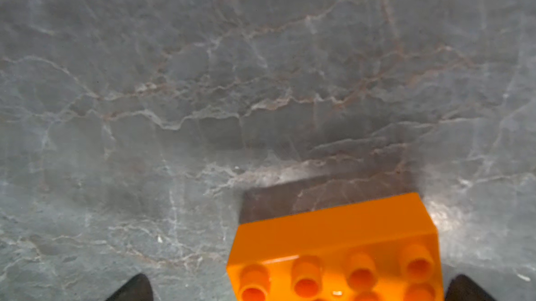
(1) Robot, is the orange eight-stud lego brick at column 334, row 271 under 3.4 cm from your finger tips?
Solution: yes
